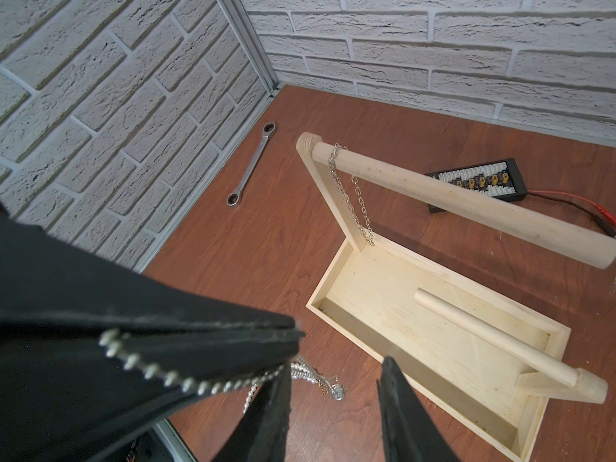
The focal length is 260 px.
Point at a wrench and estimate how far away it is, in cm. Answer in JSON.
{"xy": [235, 198], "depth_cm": 58.4}
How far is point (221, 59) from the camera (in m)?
0.638
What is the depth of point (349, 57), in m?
0.569
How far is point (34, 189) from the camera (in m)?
0.450
